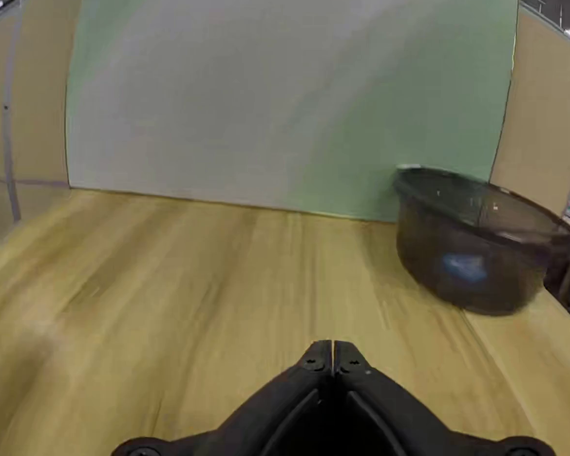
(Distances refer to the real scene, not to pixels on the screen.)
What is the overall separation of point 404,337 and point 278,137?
458 millimetres

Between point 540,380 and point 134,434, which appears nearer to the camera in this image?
point 134,434

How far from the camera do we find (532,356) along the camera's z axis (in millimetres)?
252

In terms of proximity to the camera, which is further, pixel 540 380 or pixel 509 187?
pixel 509 187

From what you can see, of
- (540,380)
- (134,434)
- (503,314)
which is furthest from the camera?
(503,314)

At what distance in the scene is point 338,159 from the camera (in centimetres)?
58.2

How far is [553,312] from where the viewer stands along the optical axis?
0.328m

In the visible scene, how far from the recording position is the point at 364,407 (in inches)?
2.56

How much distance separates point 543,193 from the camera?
1.907 ft

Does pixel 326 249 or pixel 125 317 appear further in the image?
pixel 326 249

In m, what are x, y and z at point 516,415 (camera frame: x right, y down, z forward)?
(0.244, 0.213, 0.182)

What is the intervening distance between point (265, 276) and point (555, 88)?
904 millimetres

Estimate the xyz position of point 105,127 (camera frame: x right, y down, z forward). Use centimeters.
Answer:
(-47.1, -25.1, 59.9)

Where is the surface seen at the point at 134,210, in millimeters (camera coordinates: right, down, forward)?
(-349, -39, 585)

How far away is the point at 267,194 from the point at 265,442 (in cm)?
59.1

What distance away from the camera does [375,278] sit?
1.402 feet

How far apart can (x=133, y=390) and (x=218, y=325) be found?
0.129m

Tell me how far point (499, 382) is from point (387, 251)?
0.318m

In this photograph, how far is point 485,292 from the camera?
12.60 inches

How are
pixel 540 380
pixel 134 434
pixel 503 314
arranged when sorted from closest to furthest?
pixel 134 434 < pixel 540 380 < pixel 503 314

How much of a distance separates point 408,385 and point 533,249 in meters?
0.228

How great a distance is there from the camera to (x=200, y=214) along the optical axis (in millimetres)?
591

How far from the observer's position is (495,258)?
0.285 meters
